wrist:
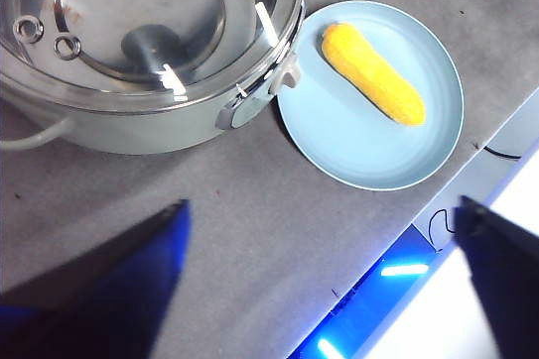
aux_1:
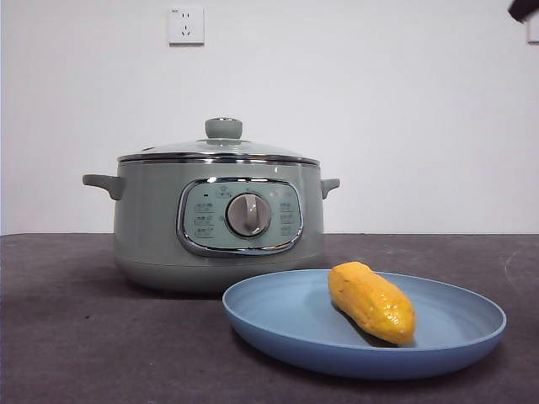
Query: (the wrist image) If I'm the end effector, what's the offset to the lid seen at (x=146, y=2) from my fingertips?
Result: Left by 14.0cm, up by 3.5cm and forward by 25.4cm.
